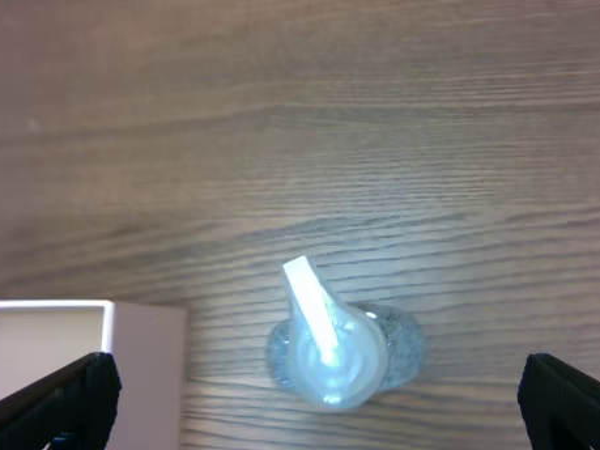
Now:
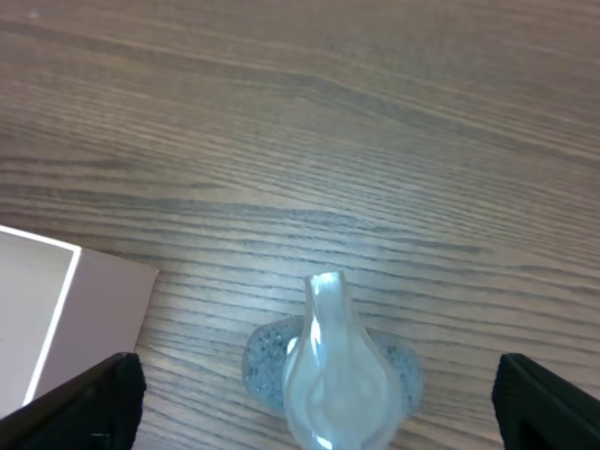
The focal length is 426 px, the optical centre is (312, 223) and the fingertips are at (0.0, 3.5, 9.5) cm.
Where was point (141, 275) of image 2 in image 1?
[172, 315]
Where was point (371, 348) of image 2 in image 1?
[349, 311]
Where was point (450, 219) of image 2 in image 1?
[431, 194]
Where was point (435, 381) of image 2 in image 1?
[458, 343]
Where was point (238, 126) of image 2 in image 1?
[224, 167]
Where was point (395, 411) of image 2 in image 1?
[379, 355]
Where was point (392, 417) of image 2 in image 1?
[378, 361]
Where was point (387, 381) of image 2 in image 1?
[368, 332]
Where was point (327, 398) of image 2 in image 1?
[318, 357]
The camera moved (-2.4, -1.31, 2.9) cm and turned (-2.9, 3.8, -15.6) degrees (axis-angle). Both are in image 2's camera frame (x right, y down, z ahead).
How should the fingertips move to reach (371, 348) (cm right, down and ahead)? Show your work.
Same point in image 1: (349, 311)
Lens distortion: small
Without the rotation = (349, 311) rotated by (2.9, -3.8, 15.6) degrees = (299, 292)
Parallax in x = 299 - 371 = -72 px
Pixels from centre = 299 - 312 = -13 px
Depth = (focal length · move right - pixels from centre · move ahead) / parallax = (426 · (-2.4) - (-13) · 2.9) / (-72) = (-1022.4 - (-37.7)) / (-72) = -984.7 / (-72) = 13.7 cm
Right of the camera = (x - centre x) · depth / focal length = (371 - 312) · 13.7 / 426 = 1.9 cm
Down from the camera = (y - centre y) · depth / focal length = (348 - 223) · 13.7 / 426 = 4.0 cm
From the fingertips = (right, down, depth) - fingertips = (1.9, 4.0, 13.7) - (0.0, 3.5, 9.5) = (1.9, 0.5, 4.2) cm
Between the fingers? no
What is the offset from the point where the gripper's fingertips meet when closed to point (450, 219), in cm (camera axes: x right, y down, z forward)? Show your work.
Same point in image 1: (431, 194)
Lens distortion: small
Without the rotation = (431, 194) rotated by (2.9, -3.8, 15.6) degrees = (408, 202)
Parallax in x = 408 - 450 = -42 px
Pixels from centre = 408 - 312 = 96 px
Depth = (focal length · move right - pixels from centre · move ahead) / parallax = (426 · (-2.4) - 96 · 2.9) / (-42) = (-1022.4 - 278.4) / (-42) = -1300.8 / (-42) = 31.0 cm
Right of the camera = (x - centre x) · depth / focal length = (450 - 312) · 31.0 / 426 = 10.0 cm
Down from the camera = (y - centre y) · depth / focal length = (219 - 223) · 31.0 / 426 = -0.3 cm
From the fingertips = (right, down, depth) - fingertips = (10.0, -0.3, 31.0) - (0.0, 3.5, 9.5) = (10.0, -3.8, 21.5) cm
Between the fingers? no
